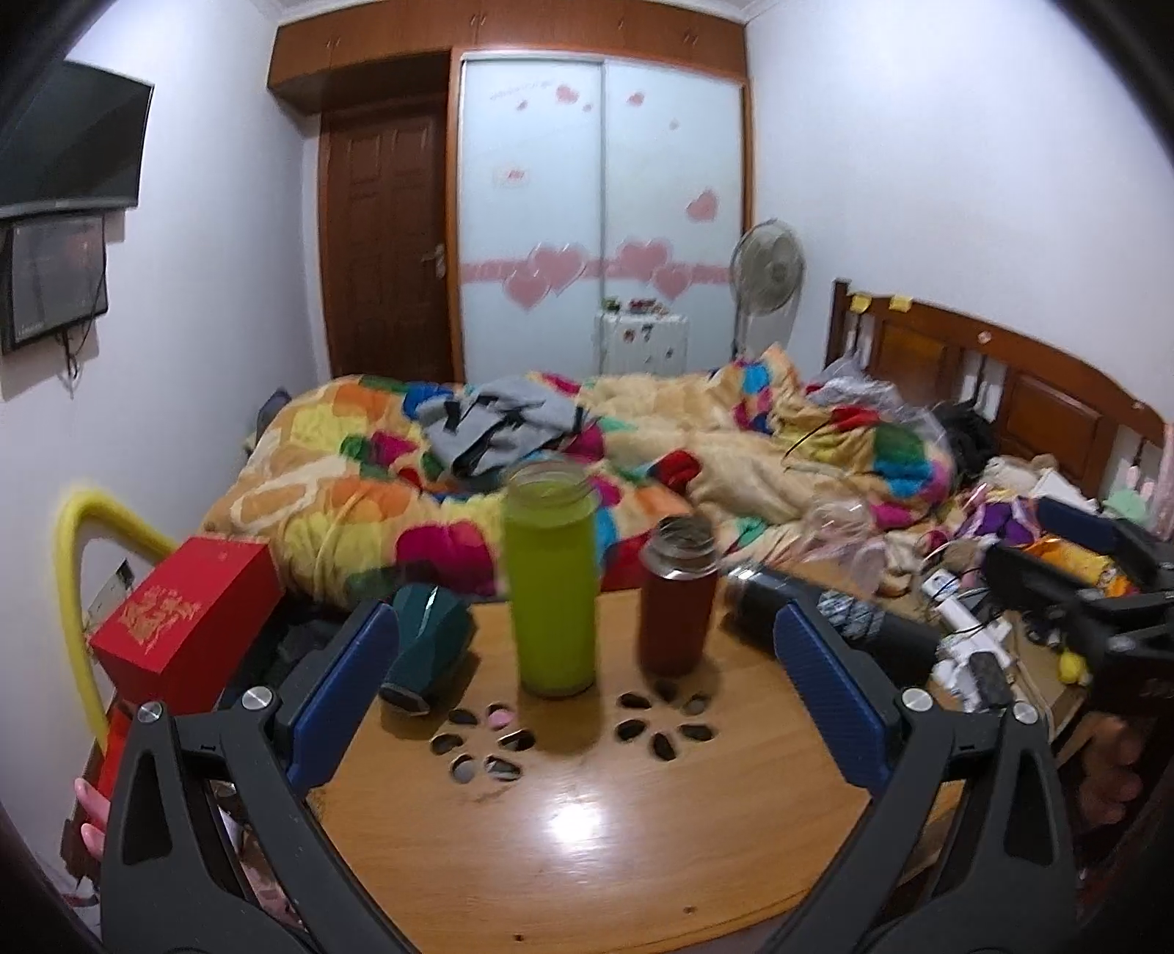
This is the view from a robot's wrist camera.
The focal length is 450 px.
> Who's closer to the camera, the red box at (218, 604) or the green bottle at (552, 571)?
the green bottle
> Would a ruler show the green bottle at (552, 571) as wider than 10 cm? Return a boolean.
false
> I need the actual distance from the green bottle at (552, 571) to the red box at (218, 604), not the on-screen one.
0.418 m
